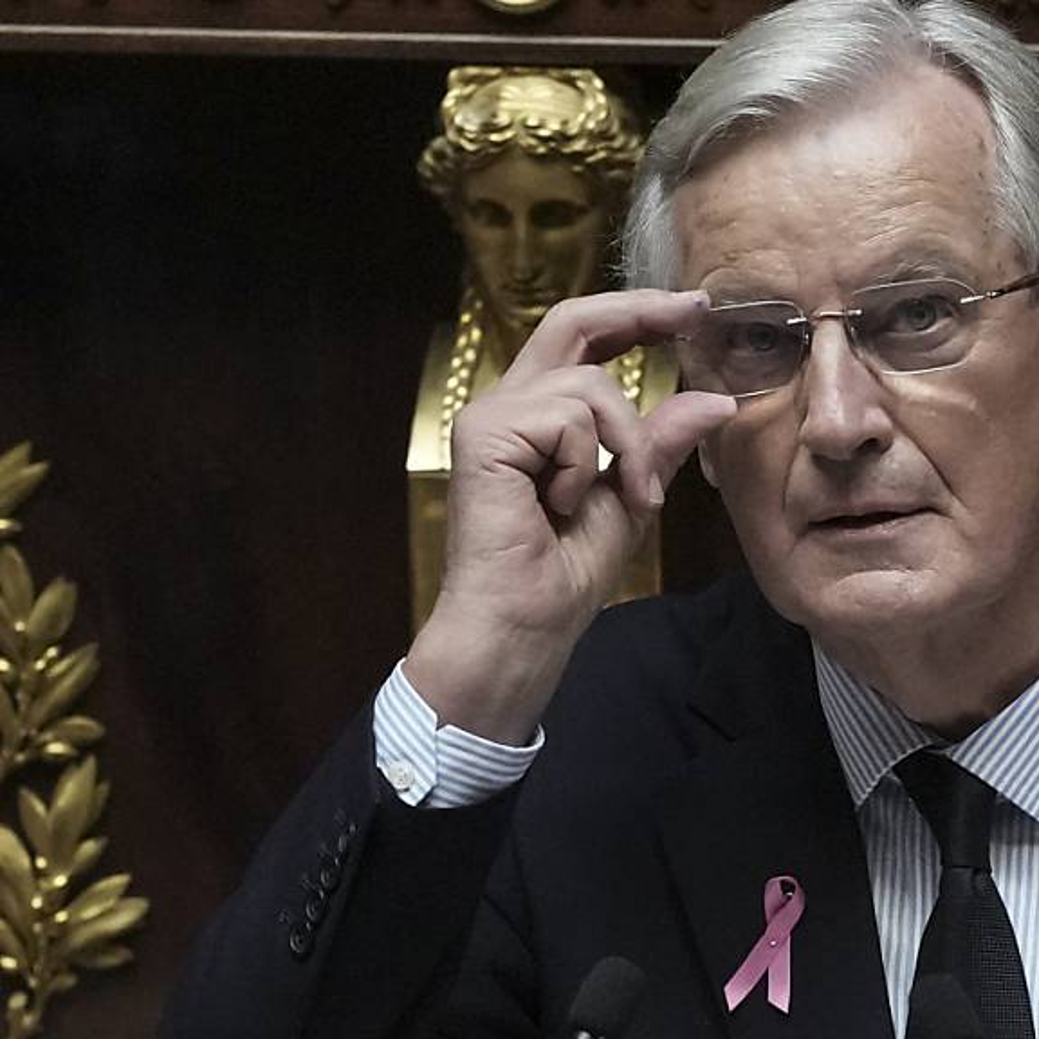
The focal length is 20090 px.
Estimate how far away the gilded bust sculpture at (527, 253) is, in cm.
819.5
